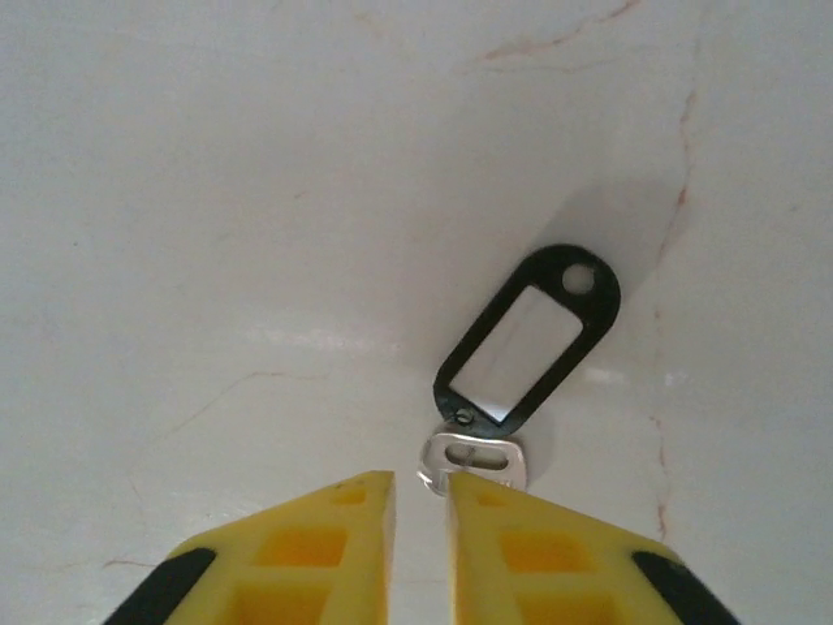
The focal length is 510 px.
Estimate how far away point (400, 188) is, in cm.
10.4
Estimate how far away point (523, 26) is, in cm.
8.9
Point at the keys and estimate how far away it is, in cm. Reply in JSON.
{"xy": [521, 345], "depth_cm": 11.0}
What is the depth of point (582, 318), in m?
0.104
